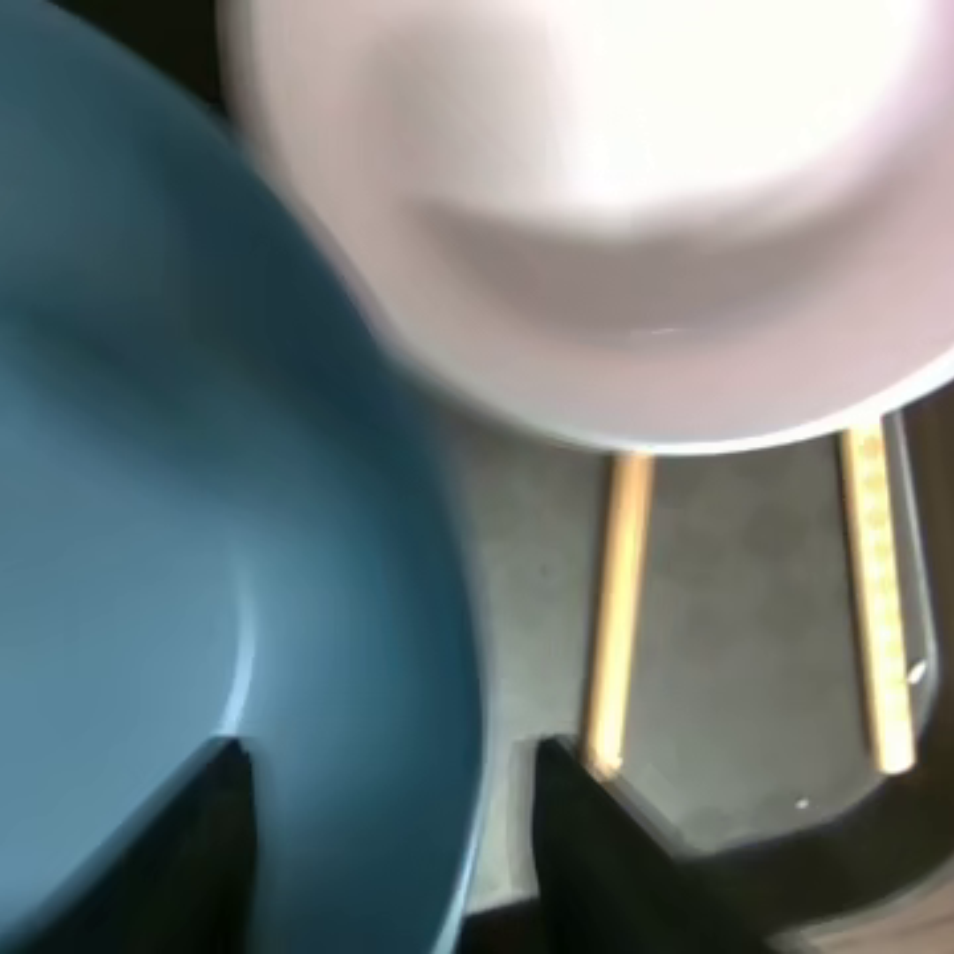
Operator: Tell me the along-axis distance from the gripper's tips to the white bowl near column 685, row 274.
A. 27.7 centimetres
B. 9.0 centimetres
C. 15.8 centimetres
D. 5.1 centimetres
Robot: B. 9.0 centimetres
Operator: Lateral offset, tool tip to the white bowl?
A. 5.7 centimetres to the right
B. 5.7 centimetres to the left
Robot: A. 5.7 centimetres to the right
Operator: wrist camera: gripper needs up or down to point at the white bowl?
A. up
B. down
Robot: A. up
